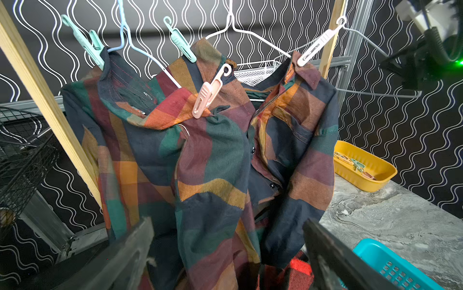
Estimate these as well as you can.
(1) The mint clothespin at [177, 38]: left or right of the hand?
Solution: left
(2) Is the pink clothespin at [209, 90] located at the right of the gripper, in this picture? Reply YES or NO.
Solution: NO
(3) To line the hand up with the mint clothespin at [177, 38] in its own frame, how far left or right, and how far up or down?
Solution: 0.084 meters left, then 0.103 meters up
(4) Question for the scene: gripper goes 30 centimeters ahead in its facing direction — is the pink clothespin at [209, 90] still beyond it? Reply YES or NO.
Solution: NO
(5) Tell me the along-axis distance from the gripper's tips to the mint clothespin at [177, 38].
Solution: 0.245 meters
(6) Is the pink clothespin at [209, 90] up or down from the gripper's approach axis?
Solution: up
